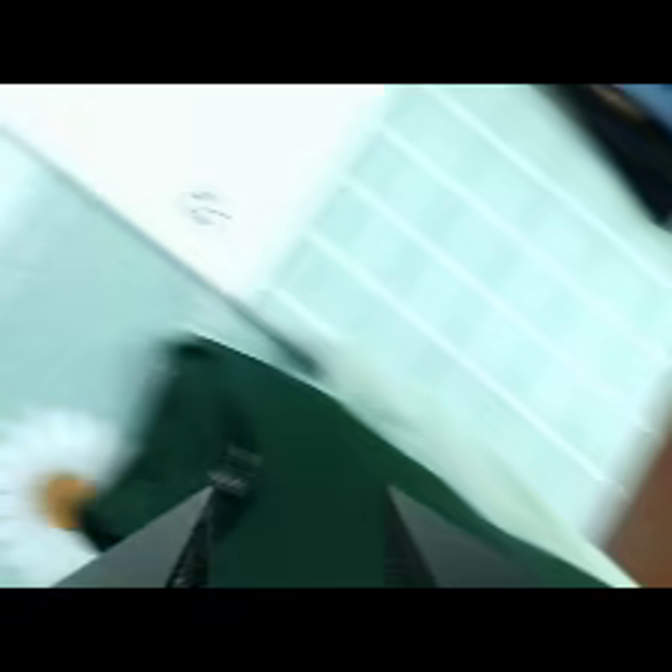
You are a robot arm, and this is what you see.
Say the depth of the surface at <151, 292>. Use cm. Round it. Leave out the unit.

50

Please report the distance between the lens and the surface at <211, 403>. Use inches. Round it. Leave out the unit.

19

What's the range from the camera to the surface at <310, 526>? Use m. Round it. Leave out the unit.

0.47

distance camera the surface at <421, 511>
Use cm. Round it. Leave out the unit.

18

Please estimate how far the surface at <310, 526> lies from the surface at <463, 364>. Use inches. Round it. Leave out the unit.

7

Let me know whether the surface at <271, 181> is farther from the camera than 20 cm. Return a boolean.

True

